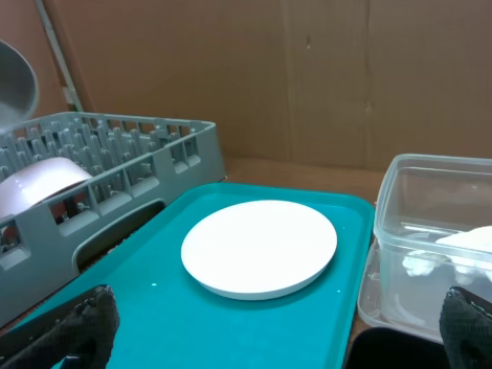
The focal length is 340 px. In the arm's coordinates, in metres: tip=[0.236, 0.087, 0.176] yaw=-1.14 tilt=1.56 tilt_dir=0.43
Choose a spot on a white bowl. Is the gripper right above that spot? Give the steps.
White bowl: at (38, 186)
Going straight down, the gripper lands: below the image
Gap right in the image: about -0.286 m
Gap up in the image: about 0.276 m
Image right, in the arm's axes = (cos(yaw), sin(yaw)) = (cos(-1.14), sin(-1.14)) = (0.418, -0.909)
Image up, in the arm's axes = (-sin(yaw), cos(yaw)) = (0.909, 0.418)
Move = gap right * image right + gap up * image up = -0.286 * (0.418, -0.909) + 0.276 * (0.909, 0.418) = (0.131, 0.375) m
New position = tip + move = (0.236, 0.087) + (0.131, 0.375) = (0.367, 0.462) m
Length of the move = sqrt(0.131^2 + 0.375^2) = 0.397 m
Lined up (within 0.02 m)? 0.397 >= 0.02, so no
